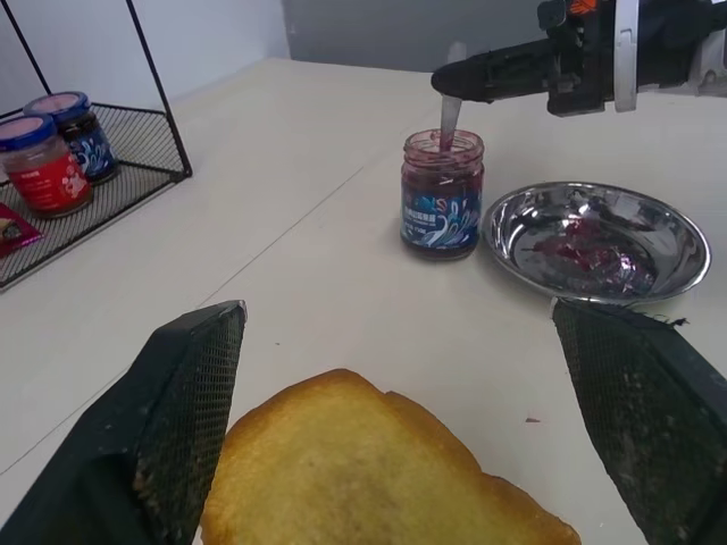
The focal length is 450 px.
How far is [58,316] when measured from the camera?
1.053ft

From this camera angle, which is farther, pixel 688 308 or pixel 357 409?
pixel 688 308

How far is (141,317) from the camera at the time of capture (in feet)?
1.026

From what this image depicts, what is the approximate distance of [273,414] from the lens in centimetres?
21.9

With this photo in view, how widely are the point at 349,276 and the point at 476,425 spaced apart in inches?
5.59

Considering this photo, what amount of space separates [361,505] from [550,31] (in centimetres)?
23.9

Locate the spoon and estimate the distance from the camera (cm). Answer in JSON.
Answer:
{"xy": [449, 115], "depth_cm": 27.9}

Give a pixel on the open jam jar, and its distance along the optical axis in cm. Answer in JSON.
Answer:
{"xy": [442, 193], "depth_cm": 28.4}

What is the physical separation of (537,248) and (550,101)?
109mm

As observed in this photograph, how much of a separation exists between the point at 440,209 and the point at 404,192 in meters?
0.026

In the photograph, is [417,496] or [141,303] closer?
[417,496]

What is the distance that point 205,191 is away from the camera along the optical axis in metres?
0.447

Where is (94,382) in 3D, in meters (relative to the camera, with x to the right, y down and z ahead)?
(-0.162, 0.065, 0.271)

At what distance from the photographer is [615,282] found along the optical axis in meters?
0.286

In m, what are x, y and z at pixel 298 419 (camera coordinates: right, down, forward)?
(-0.030, 0.069, 0.214)

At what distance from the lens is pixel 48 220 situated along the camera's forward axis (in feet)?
1.398

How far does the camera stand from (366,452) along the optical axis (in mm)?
195

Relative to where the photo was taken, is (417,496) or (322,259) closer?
(417,496)

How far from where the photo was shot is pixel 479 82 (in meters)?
0.253
